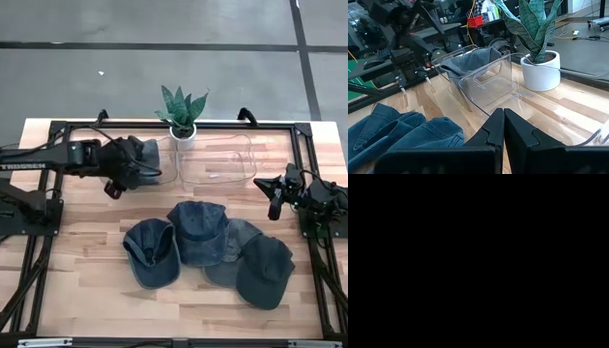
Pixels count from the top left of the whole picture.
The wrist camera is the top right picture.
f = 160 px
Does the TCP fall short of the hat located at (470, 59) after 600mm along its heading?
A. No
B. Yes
A. No
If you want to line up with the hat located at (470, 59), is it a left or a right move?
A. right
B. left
B. left
